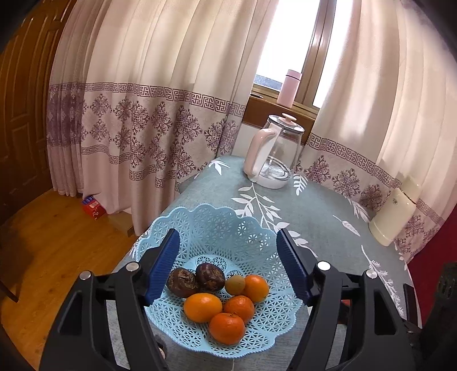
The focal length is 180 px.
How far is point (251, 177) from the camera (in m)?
0.507
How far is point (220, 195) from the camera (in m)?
0.398
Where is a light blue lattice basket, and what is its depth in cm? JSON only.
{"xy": [218, 237], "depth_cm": 27.8}
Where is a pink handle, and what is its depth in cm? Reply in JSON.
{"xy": [262, 134], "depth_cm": 40.3}
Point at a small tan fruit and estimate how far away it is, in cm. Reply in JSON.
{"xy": [235, 284], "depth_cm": 19.7}
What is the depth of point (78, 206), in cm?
101.2
